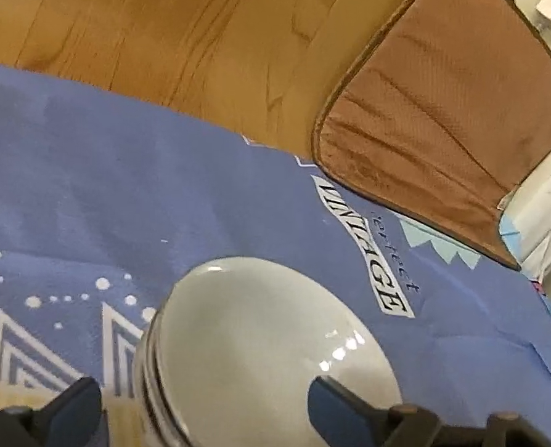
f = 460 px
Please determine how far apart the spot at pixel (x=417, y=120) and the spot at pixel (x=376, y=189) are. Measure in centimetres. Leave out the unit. 11.4
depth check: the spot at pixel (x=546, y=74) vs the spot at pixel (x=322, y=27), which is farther spot at pixel (x=546, y=74)
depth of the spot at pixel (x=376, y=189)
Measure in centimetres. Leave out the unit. 48.6
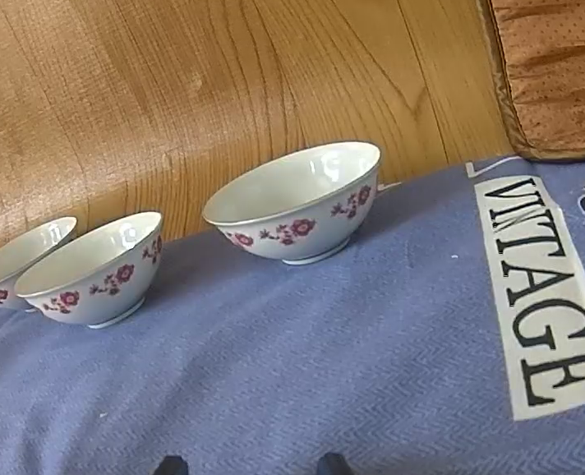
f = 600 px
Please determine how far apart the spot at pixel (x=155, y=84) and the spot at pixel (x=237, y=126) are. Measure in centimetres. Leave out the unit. 6.6
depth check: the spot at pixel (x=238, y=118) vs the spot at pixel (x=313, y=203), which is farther spot at pixel (x=238, y=118)
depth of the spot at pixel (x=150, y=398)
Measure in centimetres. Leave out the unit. 22.8
